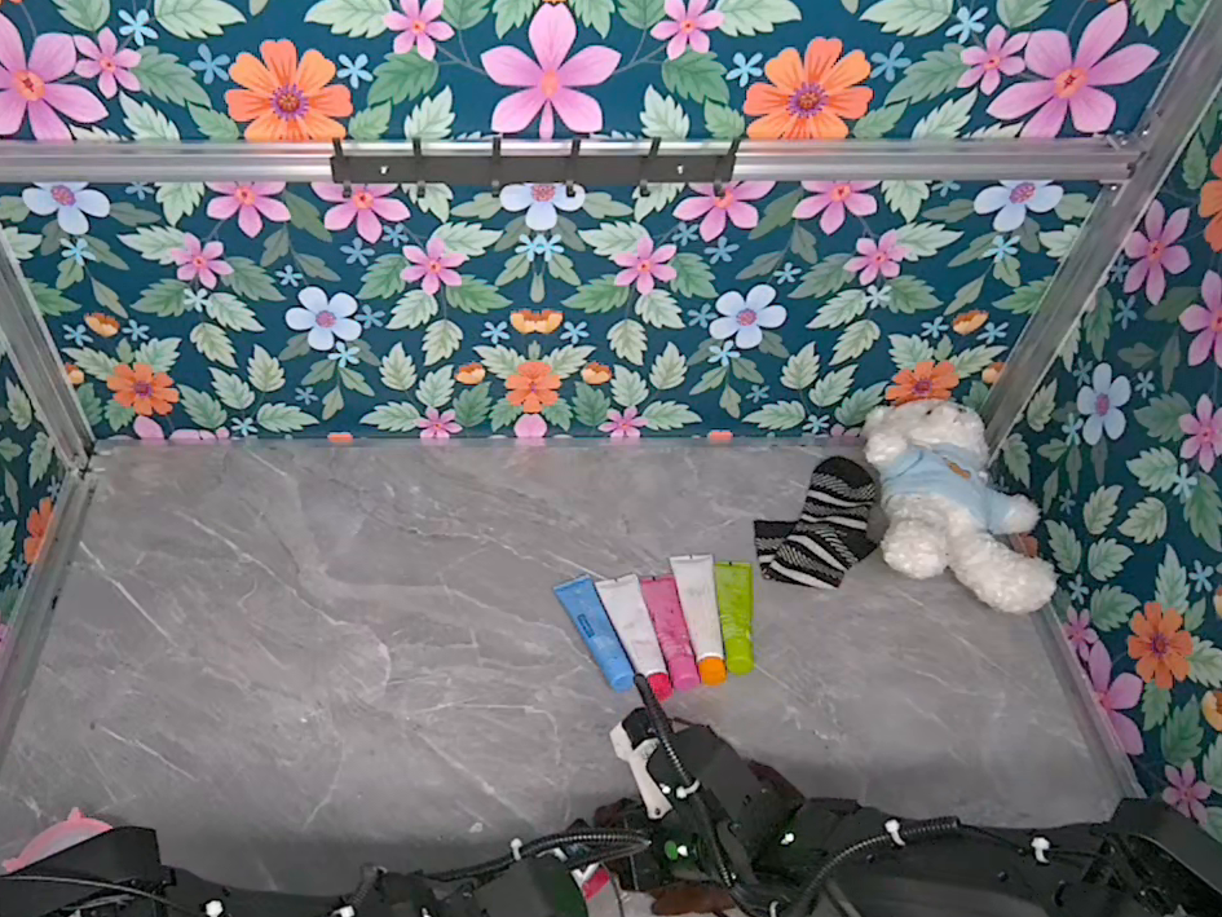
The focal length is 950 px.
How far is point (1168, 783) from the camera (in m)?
0.948
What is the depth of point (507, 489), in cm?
118.3
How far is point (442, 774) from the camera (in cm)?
94.1
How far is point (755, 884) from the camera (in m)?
0.666
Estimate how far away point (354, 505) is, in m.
1.163
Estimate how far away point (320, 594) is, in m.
1.082
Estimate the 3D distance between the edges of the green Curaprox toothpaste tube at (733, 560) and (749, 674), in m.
0.144
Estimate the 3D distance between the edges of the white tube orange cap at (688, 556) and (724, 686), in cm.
16.4
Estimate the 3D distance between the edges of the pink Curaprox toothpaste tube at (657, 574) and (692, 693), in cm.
14.9
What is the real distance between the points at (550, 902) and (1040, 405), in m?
0.909
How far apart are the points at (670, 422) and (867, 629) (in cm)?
36.4
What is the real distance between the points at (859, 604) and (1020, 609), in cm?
16.0
